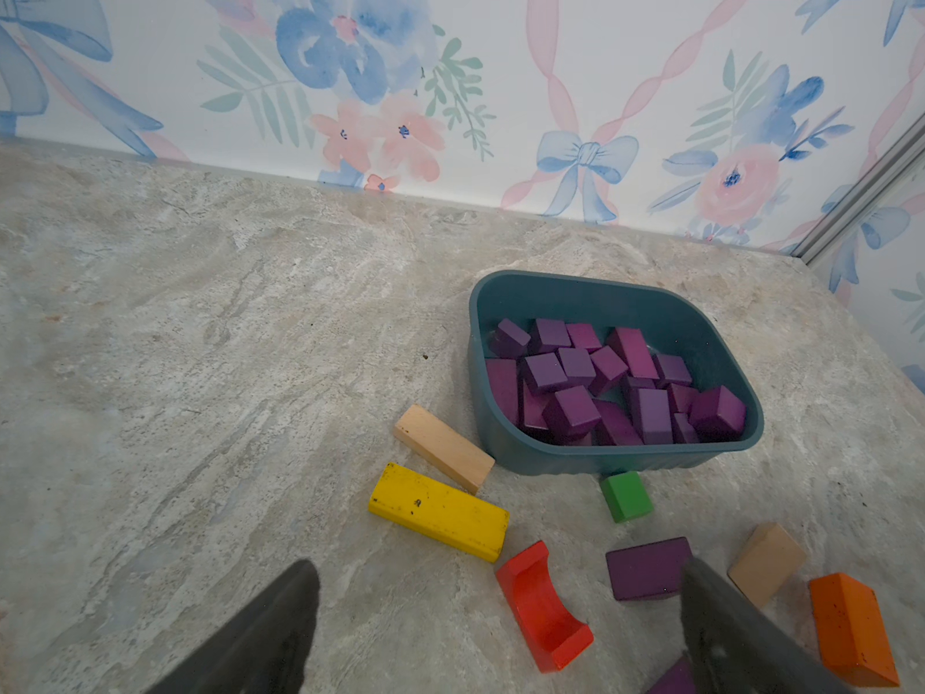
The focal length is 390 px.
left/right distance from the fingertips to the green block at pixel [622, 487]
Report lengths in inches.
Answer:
4 inches to the right
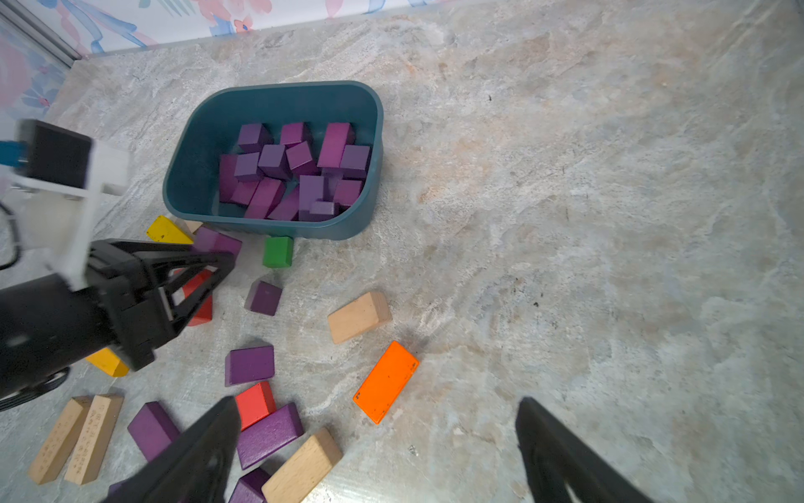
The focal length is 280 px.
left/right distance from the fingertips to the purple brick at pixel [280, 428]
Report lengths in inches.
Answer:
4 inches to the left
